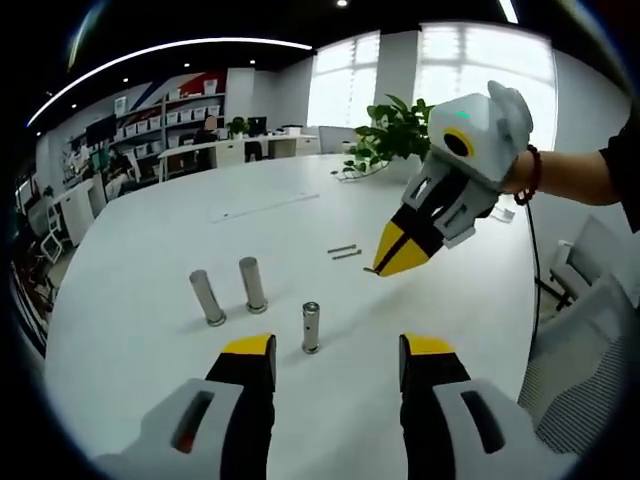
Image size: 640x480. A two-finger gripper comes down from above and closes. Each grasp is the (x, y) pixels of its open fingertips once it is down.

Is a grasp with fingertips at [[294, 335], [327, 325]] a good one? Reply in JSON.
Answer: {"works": true}

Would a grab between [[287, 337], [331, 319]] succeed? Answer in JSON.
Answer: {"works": true}

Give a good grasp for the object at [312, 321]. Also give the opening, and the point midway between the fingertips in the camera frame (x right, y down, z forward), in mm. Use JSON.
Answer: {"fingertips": [[298, 337], [322, 321]], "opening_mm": 28, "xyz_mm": [-20, 76, 176]}

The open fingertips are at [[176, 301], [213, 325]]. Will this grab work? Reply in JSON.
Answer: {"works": false, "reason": "slips"}

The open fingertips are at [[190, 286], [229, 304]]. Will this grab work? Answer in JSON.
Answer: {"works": true}

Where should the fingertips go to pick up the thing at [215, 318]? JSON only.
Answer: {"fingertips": [[190, 305], [223, 291]]}

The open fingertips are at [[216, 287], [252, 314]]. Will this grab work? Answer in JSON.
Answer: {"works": false, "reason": "misses"}

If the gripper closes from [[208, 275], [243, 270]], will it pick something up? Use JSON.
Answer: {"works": false, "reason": "misses"}

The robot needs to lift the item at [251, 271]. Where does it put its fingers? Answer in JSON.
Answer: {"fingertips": [[242, 303], [261, 268]]}

